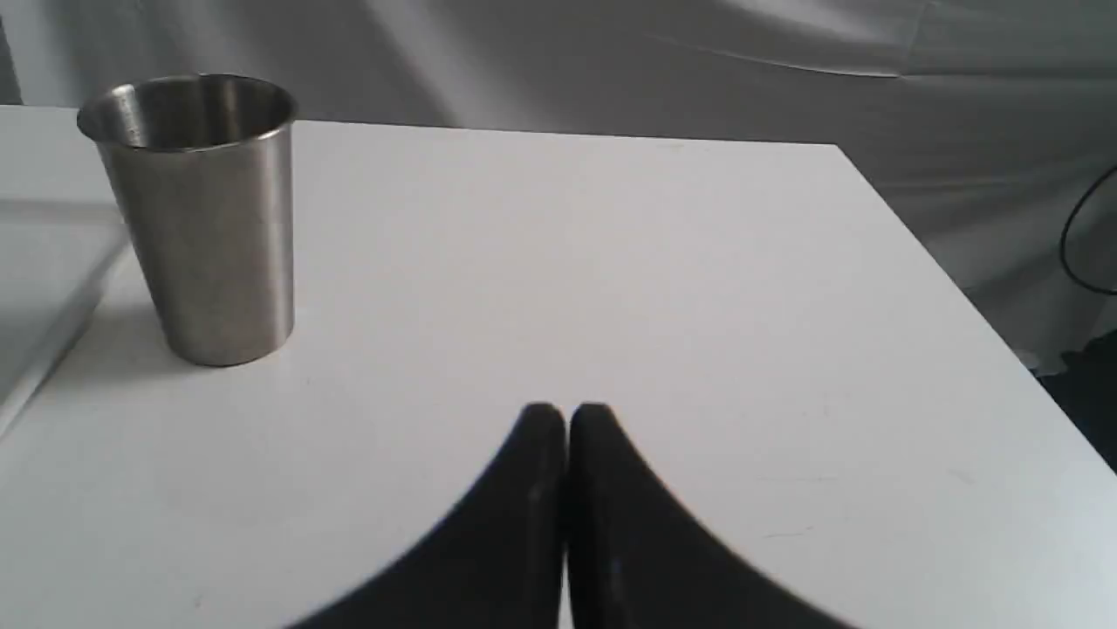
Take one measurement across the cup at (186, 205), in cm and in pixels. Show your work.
Real size ~ 13.4 cm
Endpoints: (186, 77), (186, 360)
Apparent size = 360 - 77 = 283 px
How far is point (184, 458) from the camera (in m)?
0.333
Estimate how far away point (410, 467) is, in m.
0.342
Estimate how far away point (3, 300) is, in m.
0.405
